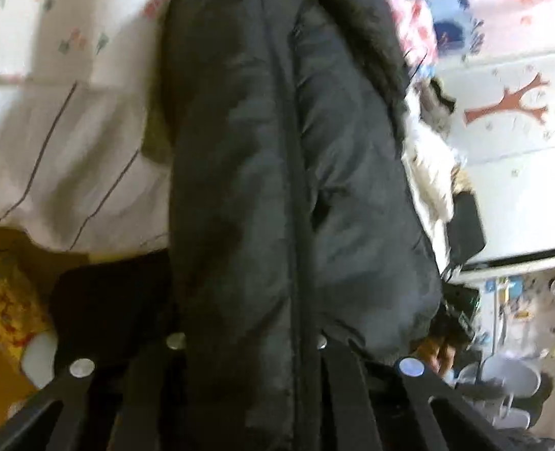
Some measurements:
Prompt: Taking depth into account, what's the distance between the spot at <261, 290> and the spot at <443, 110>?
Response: 1.387m

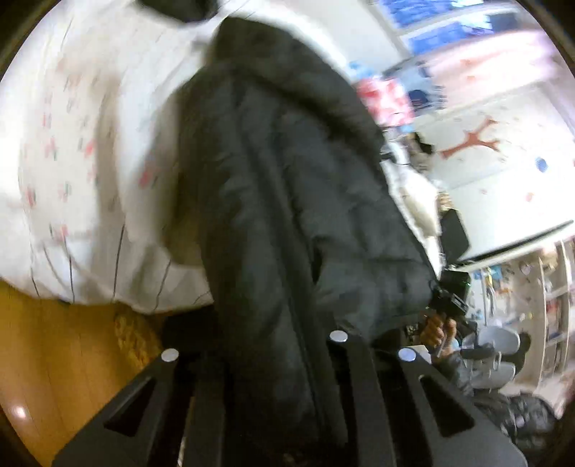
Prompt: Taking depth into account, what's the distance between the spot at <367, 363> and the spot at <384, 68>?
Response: 1.652m

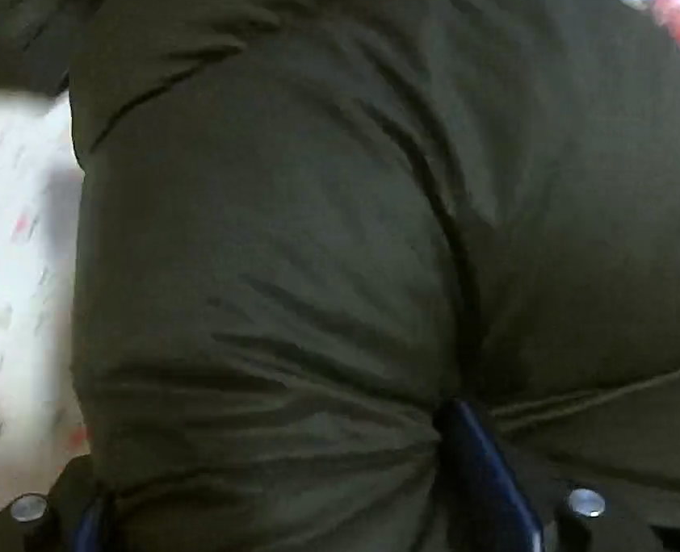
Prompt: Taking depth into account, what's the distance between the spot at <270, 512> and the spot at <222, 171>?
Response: 0.061m

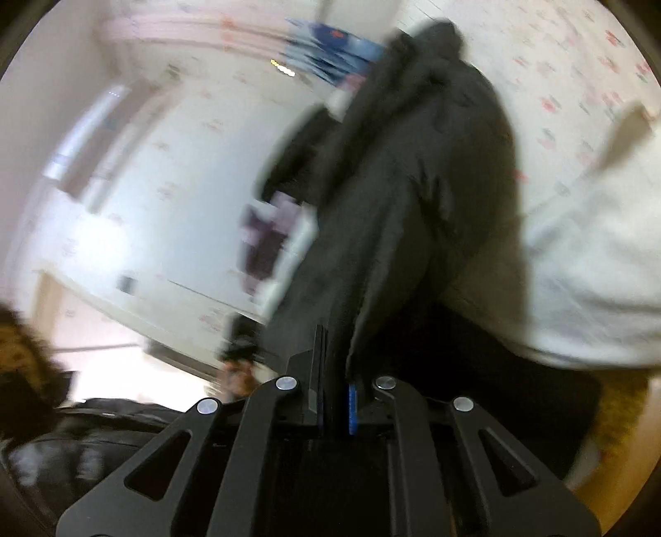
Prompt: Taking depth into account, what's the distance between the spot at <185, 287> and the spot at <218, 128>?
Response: 1.000m

